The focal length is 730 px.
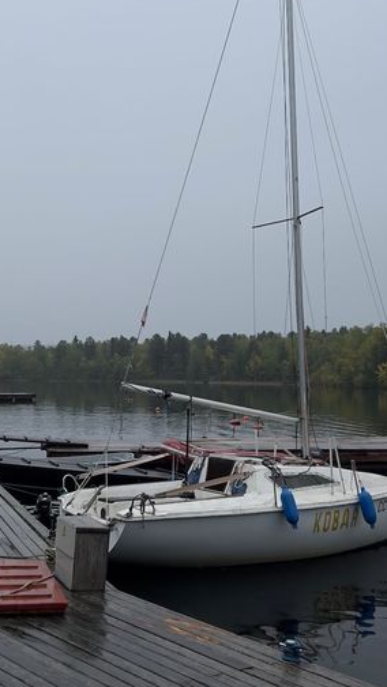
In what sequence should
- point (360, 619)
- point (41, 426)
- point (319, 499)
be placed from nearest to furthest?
point (360, 619), point (319, 499), point (41, 426)

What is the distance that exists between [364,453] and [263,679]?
21.6 m

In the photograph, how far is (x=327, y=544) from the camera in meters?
14.4

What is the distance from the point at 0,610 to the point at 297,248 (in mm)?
11876

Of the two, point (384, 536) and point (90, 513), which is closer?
point (90, 513)

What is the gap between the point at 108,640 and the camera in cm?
651

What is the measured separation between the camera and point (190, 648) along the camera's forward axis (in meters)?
6.55

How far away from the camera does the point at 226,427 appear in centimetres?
4795

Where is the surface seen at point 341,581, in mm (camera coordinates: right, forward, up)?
(2776, 13893, -4517)

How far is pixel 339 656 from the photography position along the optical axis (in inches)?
403

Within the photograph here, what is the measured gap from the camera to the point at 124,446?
27.6 meters

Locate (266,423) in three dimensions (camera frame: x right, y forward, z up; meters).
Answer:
(4.94, 50.07, -5.57)

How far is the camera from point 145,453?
84.7 ft

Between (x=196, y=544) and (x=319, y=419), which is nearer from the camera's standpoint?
(x=196, y=544)

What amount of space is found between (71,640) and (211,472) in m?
9.98

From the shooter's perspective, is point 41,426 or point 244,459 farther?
point 41,426

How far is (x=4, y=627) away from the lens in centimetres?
662

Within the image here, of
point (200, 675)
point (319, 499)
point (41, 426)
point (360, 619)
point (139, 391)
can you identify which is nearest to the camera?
point (200, 675)

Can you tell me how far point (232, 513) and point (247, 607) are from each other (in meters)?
1.56

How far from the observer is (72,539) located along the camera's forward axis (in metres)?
7.95

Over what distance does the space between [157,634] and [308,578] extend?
7584 mm

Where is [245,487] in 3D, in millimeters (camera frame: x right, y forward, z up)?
(993, 13974, -2779)

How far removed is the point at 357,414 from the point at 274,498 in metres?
48.5
